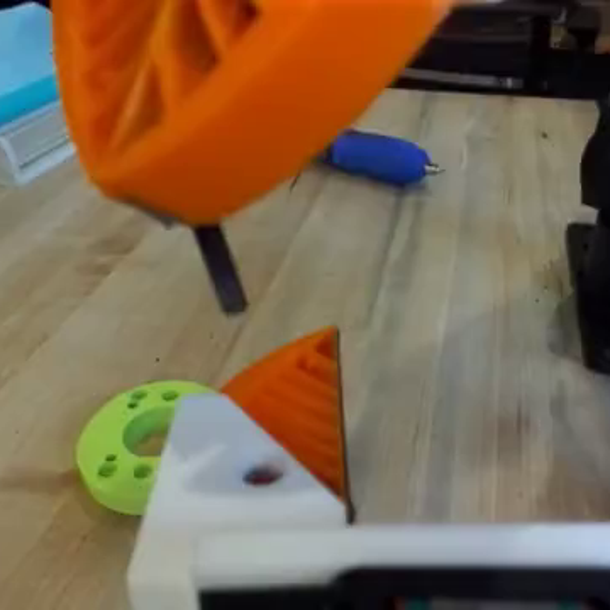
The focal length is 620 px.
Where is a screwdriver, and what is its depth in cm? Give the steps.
Location: (382, 158)
Endpoints: (377, 179), (389, 136)
Size in pixels = sqrt((389 - 377)**2 + (179 - 136)**2) = 45 px
Actual size ~ 4.5 cm
Depth = focal length * actual size / size in pixels = 620 * 4.5 / 45 = 62.0 cm
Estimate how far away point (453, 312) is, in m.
0.476
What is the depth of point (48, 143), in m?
0.697
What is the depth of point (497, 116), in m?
0.823
